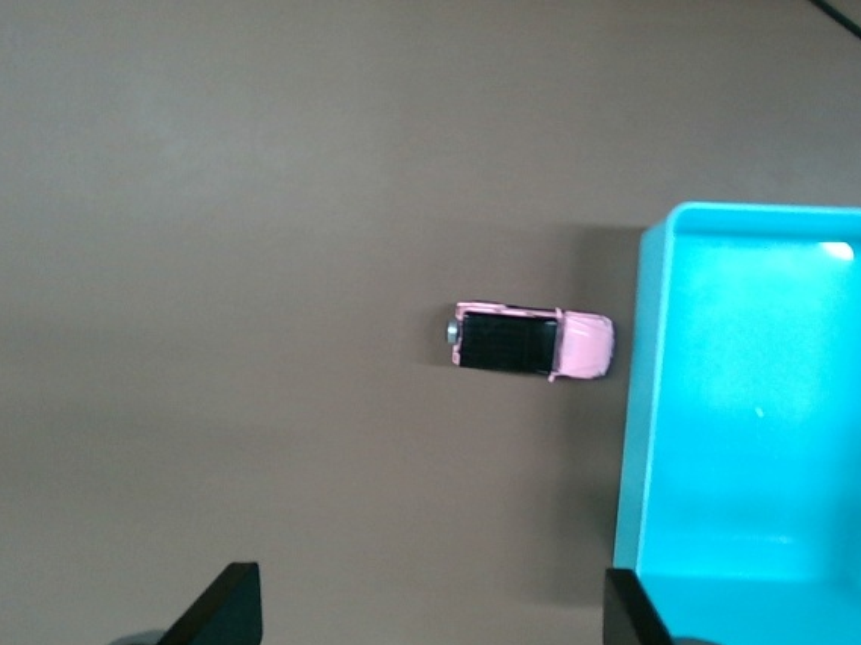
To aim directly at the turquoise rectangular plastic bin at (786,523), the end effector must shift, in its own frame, down.
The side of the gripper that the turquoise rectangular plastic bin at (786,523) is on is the right.
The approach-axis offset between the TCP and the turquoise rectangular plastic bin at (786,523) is 0.326 m.
